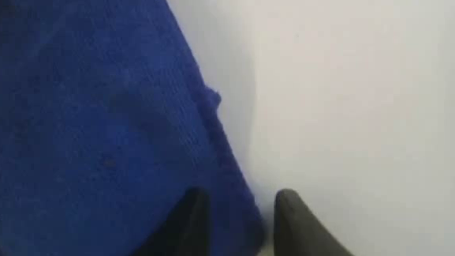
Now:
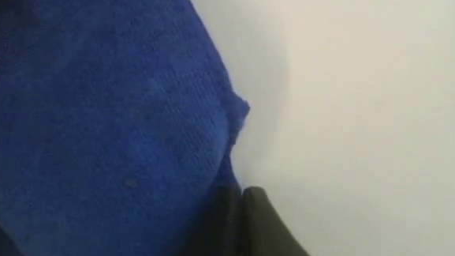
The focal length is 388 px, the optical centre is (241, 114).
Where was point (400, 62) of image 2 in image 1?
[353, 97]
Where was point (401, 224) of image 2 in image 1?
[355, 238]
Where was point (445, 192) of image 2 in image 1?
[392, 210]
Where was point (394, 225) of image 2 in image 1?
[349, 239]
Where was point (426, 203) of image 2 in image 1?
[375, 220]
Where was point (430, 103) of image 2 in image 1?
[378, 133]
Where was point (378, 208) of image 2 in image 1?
[335, 224]
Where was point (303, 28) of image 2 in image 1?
[272, 67]
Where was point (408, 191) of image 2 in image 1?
[361, 209]
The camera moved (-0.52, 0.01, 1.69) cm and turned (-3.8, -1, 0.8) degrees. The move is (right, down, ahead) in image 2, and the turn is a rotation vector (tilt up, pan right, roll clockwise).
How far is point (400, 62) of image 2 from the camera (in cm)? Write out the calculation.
Same point in image 1: (353, 97)
Lens distortion: small
Corrected for the turn = (353, 97) rotated by (3.8, 1, -0.8) degrees = (361, 69)
Shift in x = 361 − 400 = -39 px
Pixels from centre = 361 − 241 = 120 px
Depth = (focal length × move right − pixels from centre × move ahead) ÷ shift = (388 × (-0.52) − 120 × 1.69) ÷ (-39) = (-201.76 − 202.8) ÷ (-39) = -404.56 ÷ (-39) = 10.4 cm
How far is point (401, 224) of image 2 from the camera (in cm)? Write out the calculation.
Same point in image 1: (355, 238)
Lens distortion: small
Corrected for the turn = (355, 238) rotated by (3.8, 1, -0.8) degrees = (362, 209)
Shift in x = 362 − 401 = -39 px
Pixels from centre = 362 − 241 = 121 px
Depth = (focal length × move right − pixels from centre × move ahead) ÷ shift = (388 × (-0.52) − 121 × 1.69) ÷ (-39) = (-201.76 − 204.49) ÷ (-39) = -406.25 ÷ (-39) = 10.4 cm
